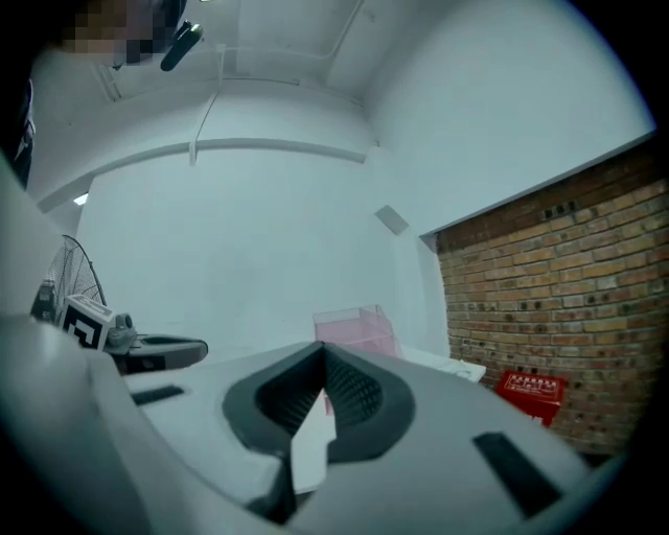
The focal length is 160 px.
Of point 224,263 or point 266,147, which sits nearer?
point 224,263

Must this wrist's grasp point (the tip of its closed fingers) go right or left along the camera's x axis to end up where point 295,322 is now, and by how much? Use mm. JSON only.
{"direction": "left", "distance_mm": 165}

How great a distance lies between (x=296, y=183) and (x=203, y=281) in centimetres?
76.5

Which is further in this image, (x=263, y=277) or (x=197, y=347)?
(x=263, y=277)

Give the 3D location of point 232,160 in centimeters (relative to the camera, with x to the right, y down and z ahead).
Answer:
(-60.6, -66.6, 79.2)

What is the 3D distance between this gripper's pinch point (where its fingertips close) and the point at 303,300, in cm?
72.1

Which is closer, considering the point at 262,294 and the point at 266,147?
the point at 262,294

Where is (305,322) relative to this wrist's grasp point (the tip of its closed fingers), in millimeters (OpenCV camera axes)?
(-113, 241, 682)

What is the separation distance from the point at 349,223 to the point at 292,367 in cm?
97.0

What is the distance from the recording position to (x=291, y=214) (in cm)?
86.2

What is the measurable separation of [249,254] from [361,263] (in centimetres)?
63.7

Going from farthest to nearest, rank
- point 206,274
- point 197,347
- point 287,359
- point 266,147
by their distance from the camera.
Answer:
point 266,147 > point 206,274 > point 197,347 > point 287,359

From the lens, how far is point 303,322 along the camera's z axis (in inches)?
30.90

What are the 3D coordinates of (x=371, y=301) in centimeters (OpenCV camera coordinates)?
(26.1, 21.8, 93.4)

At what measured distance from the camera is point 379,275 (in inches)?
38.85

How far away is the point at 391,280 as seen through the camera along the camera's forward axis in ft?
3.32

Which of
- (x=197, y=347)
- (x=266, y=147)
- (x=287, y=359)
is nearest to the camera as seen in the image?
(x=287, y=359)

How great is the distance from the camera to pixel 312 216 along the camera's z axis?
902 millimetres

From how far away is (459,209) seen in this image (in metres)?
0.67

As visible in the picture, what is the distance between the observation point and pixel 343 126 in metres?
1.06

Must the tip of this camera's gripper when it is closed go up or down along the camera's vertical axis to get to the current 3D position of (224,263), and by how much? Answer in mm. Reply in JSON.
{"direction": "up", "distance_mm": 64}

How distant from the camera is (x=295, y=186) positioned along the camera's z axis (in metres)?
0.90

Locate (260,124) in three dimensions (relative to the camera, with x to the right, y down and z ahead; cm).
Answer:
(-46.9, -97.4, 81.9)

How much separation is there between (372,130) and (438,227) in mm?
1138

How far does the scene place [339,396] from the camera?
0.08m

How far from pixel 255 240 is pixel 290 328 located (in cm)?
48.7

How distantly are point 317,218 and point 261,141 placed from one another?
654 millimetres
